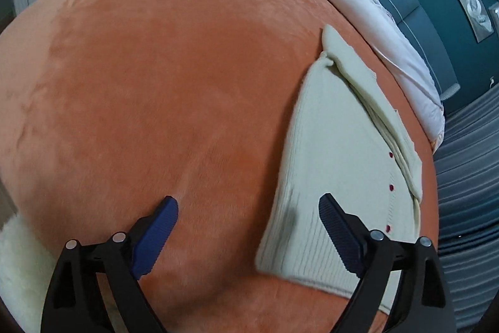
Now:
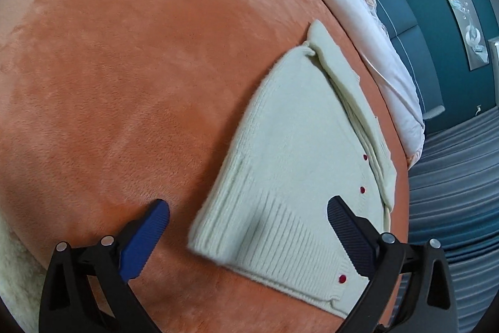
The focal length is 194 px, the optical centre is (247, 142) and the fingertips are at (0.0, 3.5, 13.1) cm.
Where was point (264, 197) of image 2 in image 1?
[310, 214]
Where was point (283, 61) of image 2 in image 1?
[308, 81]
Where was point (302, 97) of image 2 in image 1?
[329, 112]
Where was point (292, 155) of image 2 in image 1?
[328, 170]
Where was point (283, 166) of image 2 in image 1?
[321, 182]
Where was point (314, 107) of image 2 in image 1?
[340, 119]
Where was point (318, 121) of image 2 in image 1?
[345, 132]
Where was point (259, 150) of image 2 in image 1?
[302, 174]
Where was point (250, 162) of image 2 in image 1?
[299, 189]
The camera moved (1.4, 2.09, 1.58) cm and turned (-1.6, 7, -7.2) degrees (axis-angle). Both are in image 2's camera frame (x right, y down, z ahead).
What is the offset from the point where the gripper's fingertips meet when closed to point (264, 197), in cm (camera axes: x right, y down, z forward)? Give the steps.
In image 1: (310, 214)
Lens distortion: too large to triangulate
Depth ~ 14.1 cm
Right of the camera = (x - centre x) * depth / focal length = (264 - 247) * 14.1 / 194 = 1.2 cm
Down from the camera = (y - centre y) * depth / focal length = (197 - 142) * 14.1 / 194 = 4.0 cm
Offset = (right, down, depth) - fingertips = (1.2, 4.0, 14.1) - (0.0, 3.5, 13.1) = (1.2, 0.5, 1.0) cm
If I closed now, would that point be between the fingertips? maybe
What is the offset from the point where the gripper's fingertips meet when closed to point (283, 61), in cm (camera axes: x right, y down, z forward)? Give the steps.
In image 1: (308, 81)
Lens distortion: small
Without the rotation = (308, 81) rotated by (1.6, -7, 7.2) degrees = (290, 84)
Parallax in y = 84 - 61 = 23 px
Pixels from centre = 84 - 142 = -58 px
Depth = (focal length * move down - pixels from centre * move ahead) / parallax = (194 * 2.09 - (-58) * 1.58) / 23 = (405.46 - (-91.64)) / 23 = 497.1 / 23 = 21.6 cm
Right of the camera ~ 4.3 cm
Down from the camera ~ -9.7 cm
Offset = (right, down, depth) - fingertips = (4.3, -9.7, 21.6) - (0.0, 3.5, 13.1) = (4.3, -13.2, 8.5) cm
If I closed now, would that point be between the fingertips? no
